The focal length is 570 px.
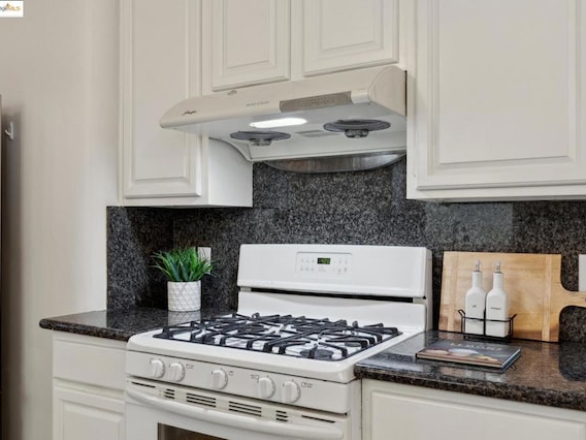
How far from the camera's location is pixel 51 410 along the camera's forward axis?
233cm

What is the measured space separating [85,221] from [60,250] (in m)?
0.16

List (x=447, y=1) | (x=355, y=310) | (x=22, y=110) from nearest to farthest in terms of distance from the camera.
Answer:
(x=447, y=1), (x=355, y=310), (x=22, y=110)

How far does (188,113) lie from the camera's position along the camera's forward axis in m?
1.90

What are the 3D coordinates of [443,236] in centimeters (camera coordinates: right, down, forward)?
(52, 6, 197)

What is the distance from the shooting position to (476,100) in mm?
1592

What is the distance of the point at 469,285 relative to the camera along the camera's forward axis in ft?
6.14

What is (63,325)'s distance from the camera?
2.07 m

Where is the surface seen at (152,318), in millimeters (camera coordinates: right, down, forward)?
(-537, 376, 2181)

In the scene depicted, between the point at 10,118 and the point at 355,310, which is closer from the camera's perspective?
the point at 355,310

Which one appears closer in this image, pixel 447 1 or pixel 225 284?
pixel 447 1

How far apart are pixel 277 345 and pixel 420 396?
431mm

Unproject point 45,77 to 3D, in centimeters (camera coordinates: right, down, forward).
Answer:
(-103, -59, 239)

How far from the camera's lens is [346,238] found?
7.15ft

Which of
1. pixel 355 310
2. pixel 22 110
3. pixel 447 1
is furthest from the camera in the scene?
pixel 22 110

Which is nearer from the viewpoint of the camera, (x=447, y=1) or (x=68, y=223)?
(x=447, y=1)

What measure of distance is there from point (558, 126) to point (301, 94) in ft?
2.33

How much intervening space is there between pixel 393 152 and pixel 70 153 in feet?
4.22

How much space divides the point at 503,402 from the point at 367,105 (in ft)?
2.78

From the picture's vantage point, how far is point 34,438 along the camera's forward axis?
2.39 metres

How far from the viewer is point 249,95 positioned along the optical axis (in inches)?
70.8

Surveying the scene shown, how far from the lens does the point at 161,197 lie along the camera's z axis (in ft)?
7.42

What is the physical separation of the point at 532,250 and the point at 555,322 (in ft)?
0.77
